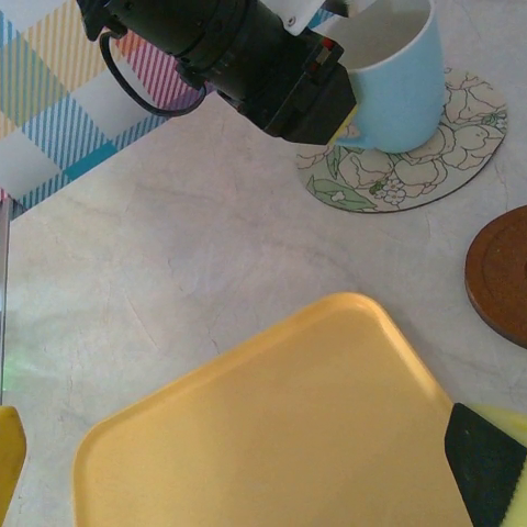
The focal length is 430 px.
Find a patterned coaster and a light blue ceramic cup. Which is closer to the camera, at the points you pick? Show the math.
Patterned coaster: at (355, 180), depth ≈ 38.6 cm
Light blue ceramic cup: at (393, 57), depth ≈ 28.4 cm
Comparison: 28.4 < 38.6
Answer: light blue ceramic cup
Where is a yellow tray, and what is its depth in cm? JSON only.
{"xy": [313, 425], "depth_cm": 28.8}
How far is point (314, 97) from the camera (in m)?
0.286
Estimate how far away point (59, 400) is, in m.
0.396
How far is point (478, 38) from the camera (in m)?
0.417
